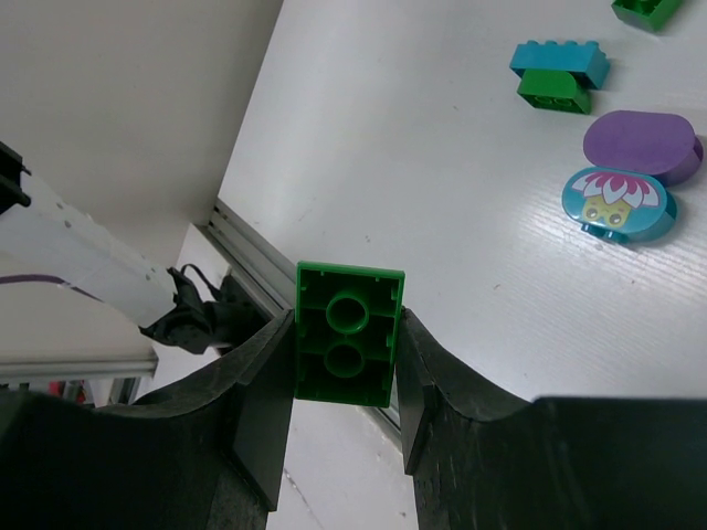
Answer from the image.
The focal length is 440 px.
Q1. Which is closer to the camera if you compare point (584, 314) and point (296, 391)?
A1. point (296, 391)

Q2. What's the distance from my viewpoint to point (576, 186), in inches? Digits only.
A2. 11.6

Q3. Camera-to-point (194, 205) range, in inches? Digits only.
A3. 31.8

Q4. Which of point (678, 287) and point (389, 161) is at the front, depth-wise?
A4. point (678, 287)

